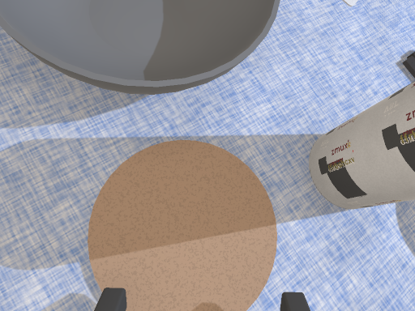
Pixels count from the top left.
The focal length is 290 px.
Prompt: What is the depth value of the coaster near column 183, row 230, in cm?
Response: 16.2

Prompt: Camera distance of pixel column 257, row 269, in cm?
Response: 16.5

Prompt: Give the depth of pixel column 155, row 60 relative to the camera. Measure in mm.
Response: 187

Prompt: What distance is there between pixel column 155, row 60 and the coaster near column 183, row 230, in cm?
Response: 10.6

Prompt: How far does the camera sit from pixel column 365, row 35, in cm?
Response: 24.1

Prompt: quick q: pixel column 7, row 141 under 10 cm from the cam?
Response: No.

